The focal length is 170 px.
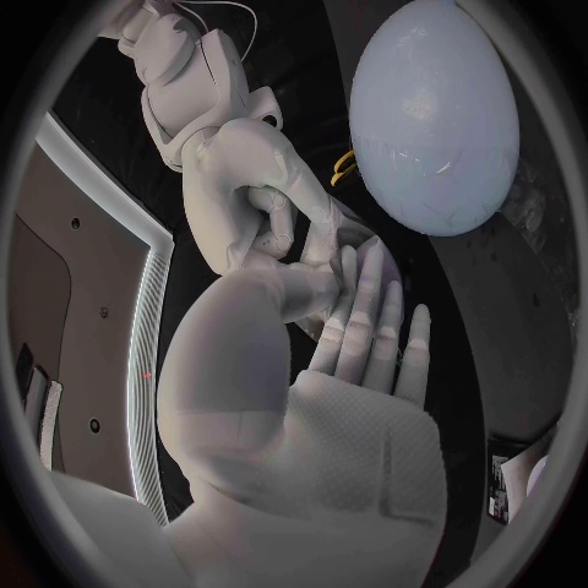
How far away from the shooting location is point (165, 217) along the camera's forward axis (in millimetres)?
1280

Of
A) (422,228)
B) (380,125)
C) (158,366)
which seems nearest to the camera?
(380,125)

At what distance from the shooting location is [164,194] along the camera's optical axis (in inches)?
42.47

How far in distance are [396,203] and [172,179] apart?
1.563 meters

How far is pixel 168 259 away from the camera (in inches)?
54.16

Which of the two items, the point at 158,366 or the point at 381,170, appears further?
the point at 158,366

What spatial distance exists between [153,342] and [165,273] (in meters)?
0.557

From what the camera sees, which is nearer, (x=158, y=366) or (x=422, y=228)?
(x=422, y=228)

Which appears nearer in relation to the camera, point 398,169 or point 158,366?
point 398,169

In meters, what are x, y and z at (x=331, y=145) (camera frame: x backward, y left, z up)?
(-0.843, -0.215, 0.735)

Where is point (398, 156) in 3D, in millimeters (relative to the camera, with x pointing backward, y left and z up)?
(-91, -75, 81)

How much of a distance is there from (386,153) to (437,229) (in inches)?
2.91

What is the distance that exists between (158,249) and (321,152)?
5.220 ft

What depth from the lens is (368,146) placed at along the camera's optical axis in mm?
110

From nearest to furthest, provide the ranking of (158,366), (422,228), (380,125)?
(380,125) → (422,228) → (158,366)

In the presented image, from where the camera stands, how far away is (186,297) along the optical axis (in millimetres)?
1084

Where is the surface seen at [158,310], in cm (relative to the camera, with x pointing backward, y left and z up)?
(-118.1, 123.3, -11.1)

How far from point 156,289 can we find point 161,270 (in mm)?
176

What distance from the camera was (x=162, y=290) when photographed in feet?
4.117

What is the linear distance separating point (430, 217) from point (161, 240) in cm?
193.2

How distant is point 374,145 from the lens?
0.337ft

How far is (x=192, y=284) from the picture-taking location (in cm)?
108.6

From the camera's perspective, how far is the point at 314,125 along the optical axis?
2.835ft
